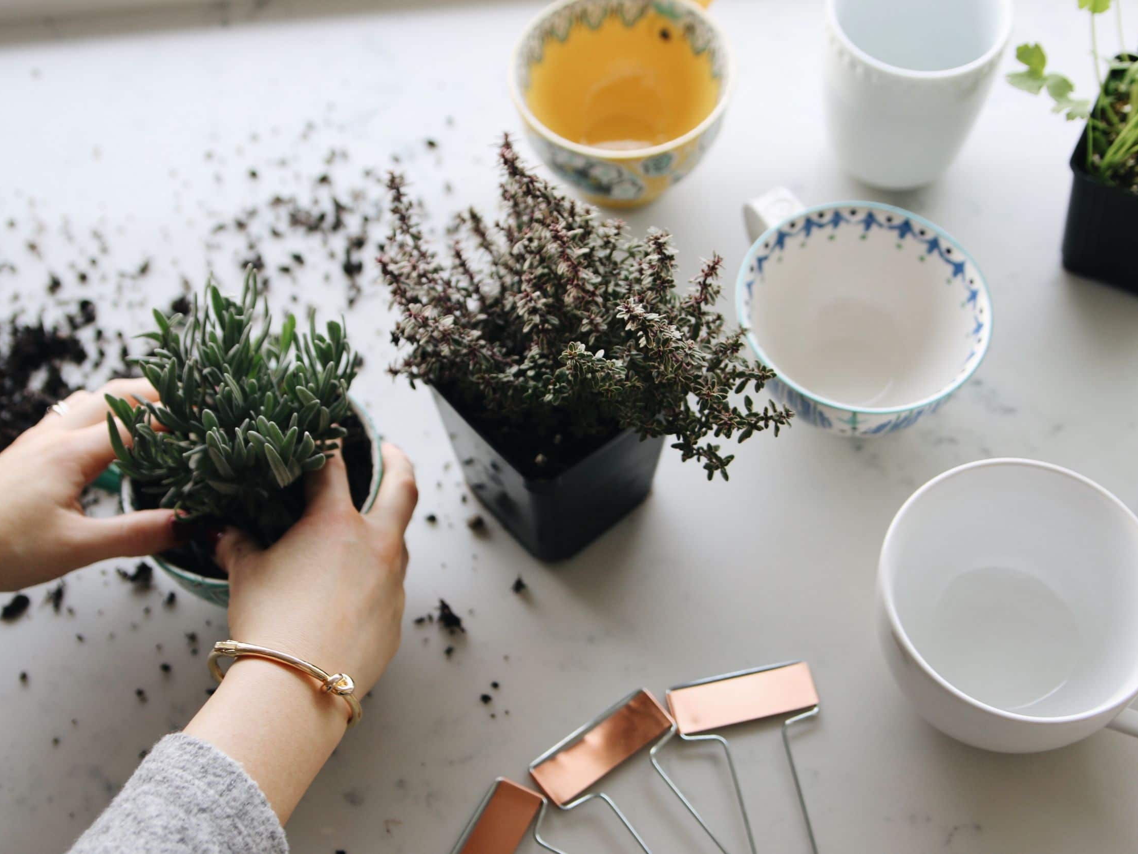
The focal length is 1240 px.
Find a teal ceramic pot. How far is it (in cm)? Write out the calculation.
Pixel: (224, 585)
Edges: (163, 570), (380, 447)
Size in pixels = sqrt((380 - 163)^2 + (570 - 447)^2) = 249 px
Real size: about 10.1 cm
Distance = focal length * real size / size in pixels = 1240 * 10.1 / 249 = 50.3 cm
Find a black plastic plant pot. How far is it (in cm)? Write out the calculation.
Pixel: (560, 494)
Edges: (465, 474), (641, 499)
Size in pixels = sqrt((641 - 465)^2 + (499 - 474)^2) = 178 px
Real size: about 7.7 cm
Distance = focal length * real size / size in pixels = 1240 * 7.7 / 178 = 53.6 cm
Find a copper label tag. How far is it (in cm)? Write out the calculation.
Pixel: (742, 698)
Edges: (671, 712), (813, 684)
Size in pixels = sqrt((813 - 671)^2 + (712 - 684)^2) = 145 px
Real size: about 6.3 cm
Distance = focal length * real size / size in pixels = 1240 * 6.3 / 145 = 53.9 cm
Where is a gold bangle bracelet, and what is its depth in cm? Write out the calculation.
Pixel: (293, 662)
Edges: (214, 645), (362, 707)
Size in pixels = sqrt((362 - 214)^2 + (707 - 645)^2) = 160 px
Real size: about 6.0 cm
Distance = focal length * real size / size in pixels = 1240 * 6.0 / 160 = 46.5 cm
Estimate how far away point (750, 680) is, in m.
0.544
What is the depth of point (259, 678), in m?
0.457
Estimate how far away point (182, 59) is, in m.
0.746
